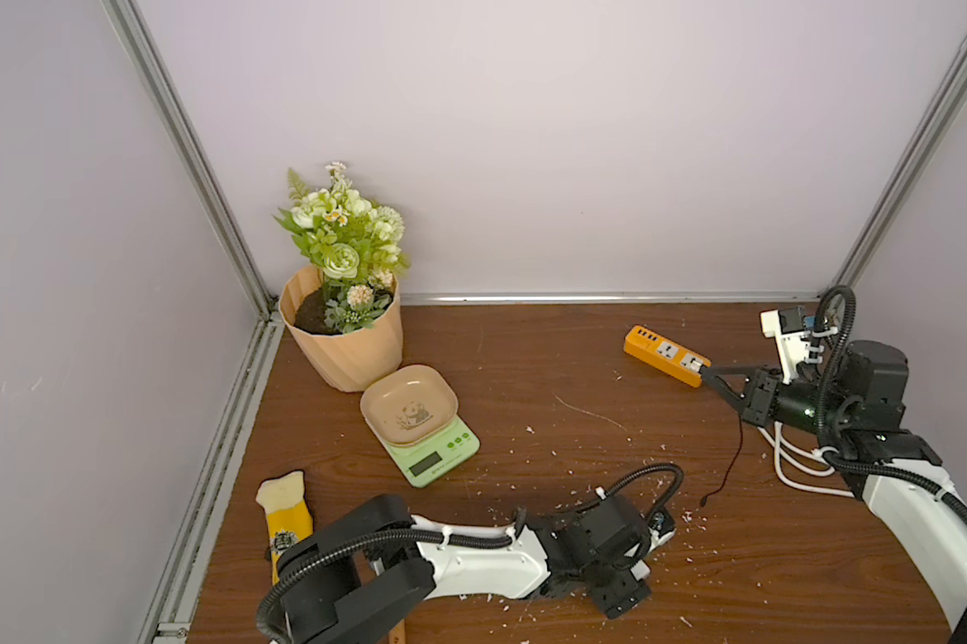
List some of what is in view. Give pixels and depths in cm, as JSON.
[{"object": "beige panda scale bowl", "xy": [409, 403], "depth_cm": 102.9}, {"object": "beige flower pot", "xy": [371, 357], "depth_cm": 99.2}, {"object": "green white artificial flowers", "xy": [355, 244], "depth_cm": 94.0}]
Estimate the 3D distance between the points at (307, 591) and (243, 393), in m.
0.76
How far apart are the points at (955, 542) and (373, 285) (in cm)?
84.9
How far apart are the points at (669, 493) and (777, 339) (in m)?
0.23
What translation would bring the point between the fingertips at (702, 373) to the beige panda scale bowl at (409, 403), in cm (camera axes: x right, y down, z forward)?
-43.0, 5.9, 23.5
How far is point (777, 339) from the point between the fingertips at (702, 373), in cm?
10.8
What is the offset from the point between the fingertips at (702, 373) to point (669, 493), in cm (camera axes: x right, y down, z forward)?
-5.9, 14.5, -6.0
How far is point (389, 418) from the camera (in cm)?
101.2
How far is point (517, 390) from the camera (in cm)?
109.7
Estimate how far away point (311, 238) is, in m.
0.91
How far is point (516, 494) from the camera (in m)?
0.96
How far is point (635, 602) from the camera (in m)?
0.77
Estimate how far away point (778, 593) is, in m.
0.86
